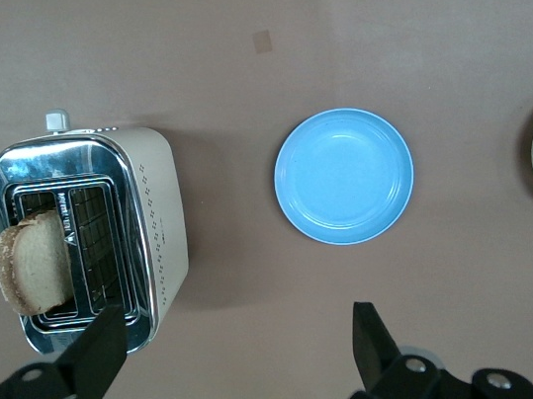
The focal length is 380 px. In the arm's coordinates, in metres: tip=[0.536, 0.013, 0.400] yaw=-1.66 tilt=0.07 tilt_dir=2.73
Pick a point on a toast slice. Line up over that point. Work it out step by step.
Toast slice: pixel (31, 253)
Where the gripper would land: (265, 164)
Offset right in the picture ≈ -0.228 m
Offset up in the picture ≈ -0.054 m
Picture right, in the arm's axes = (cos(yaw), sin(yaw)) = (cos(-1.66), sin(-1.66)) = (-0.089, -0.996)
Picture up, in the arm's axes = (-sin(yaw), cos(yaw)) = (0.996, -0.089)
Move = offset right * picture right + offset up * picture up = -0.228 * (-0.089, -0.996) + (-0.054) * (0.996, -0.089) = (-0.033, 0.232) m
Goal = tip + move = (0.536, 0.013) + (-0.033, 0.232) = (0.503, 0.245) m
Distance to move = sqrt((-0.033)^2 + 0.232^2) = 0.234 m
Lined up before moving (within 0.02 m)? 0.234 >= 0.02, so no
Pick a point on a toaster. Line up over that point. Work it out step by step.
Toaster: pixel (108, 179)
Where the gripper would land: (265, 164)
Offset right in the picture ≈ -0.155 m
Offset up in the picture ≈ 0.016 m, ignoring height (the point only appears below the landing spot because of the viewpoint)
Picture right, in the arm's axes = (cos(yaw), sin(yaw)) = (cos(-1.66), sin(-1.66)) = (-0.089, -0.996)
Picture up, in the arm's axes = (-sin(yaw), cos(yaw)) = (0.996, -0.089)
Move = offset right * picture right + offset up * picture up = -0.155 * (-0.089, -0.996) + 0.016 * (0.996, -0.089) = (0.030, 0.153) m
Goal = tip + move = (0.536, 0.013) + (0.030, 0.153) = (0.566, 0.166) m
Distance to move = sqrt(0.030^2 + 0.153^2) = 0.156 m
Lined up before moving (within 0.02 m)? 0.156 >= 0.02, so no
